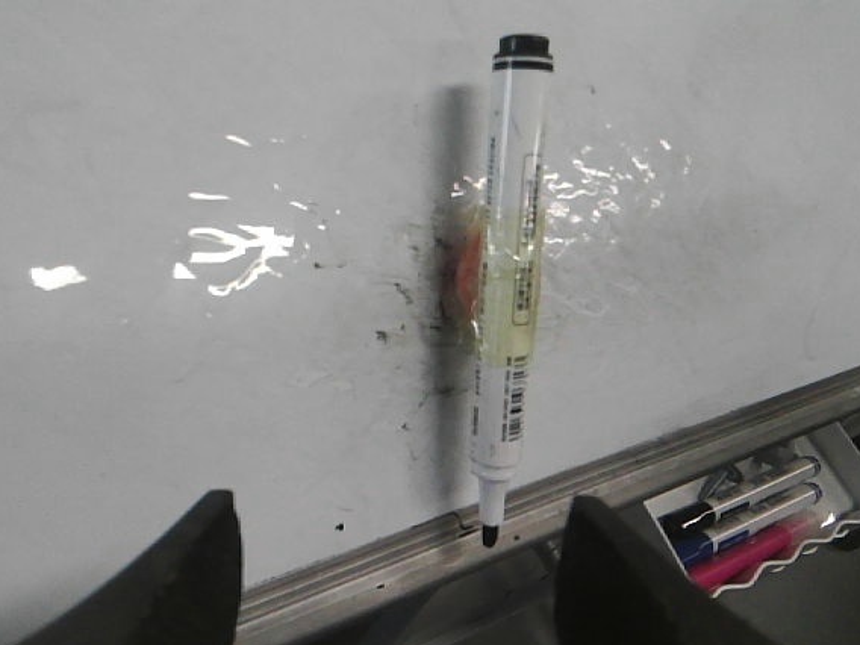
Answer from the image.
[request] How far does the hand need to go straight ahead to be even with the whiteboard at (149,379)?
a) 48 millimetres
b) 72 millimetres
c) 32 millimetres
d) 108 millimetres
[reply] b
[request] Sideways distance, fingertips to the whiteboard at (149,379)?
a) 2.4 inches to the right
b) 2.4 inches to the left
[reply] b
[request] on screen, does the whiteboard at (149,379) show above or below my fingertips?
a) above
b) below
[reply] a
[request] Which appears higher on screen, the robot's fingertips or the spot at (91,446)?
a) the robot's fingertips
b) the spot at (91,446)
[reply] b
